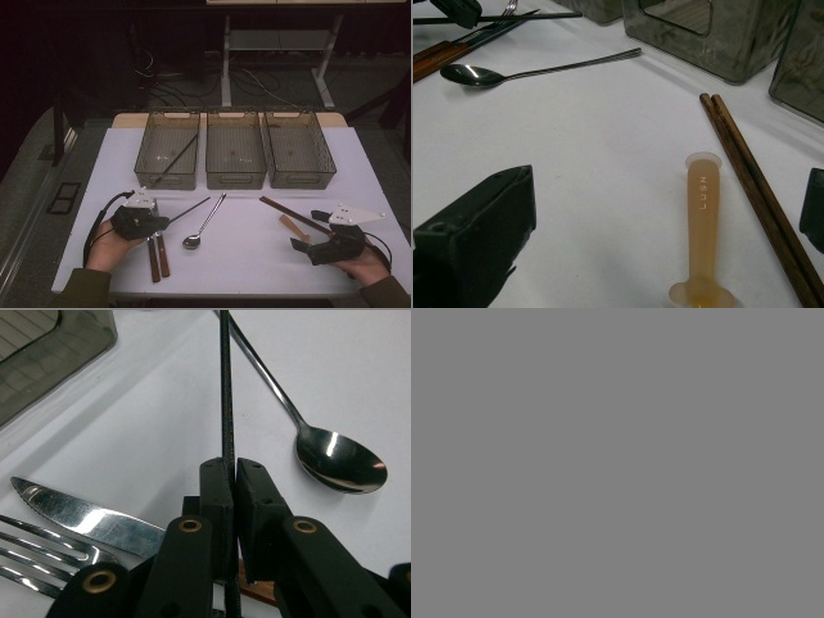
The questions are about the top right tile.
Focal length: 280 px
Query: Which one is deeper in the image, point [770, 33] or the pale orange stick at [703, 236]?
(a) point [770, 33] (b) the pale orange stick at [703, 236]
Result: (a)
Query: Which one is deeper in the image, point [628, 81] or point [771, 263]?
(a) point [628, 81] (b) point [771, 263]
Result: (a)
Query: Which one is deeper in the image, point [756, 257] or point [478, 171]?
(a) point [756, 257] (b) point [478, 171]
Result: (b)
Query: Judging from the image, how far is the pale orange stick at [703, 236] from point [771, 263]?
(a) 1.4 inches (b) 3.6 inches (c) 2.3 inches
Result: (a)
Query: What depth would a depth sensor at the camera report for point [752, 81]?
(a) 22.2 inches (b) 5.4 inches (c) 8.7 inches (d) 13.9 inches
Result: (c)
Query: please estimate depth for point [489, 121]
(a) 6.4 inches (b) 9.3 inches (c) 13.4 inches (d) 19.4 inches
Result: (b)
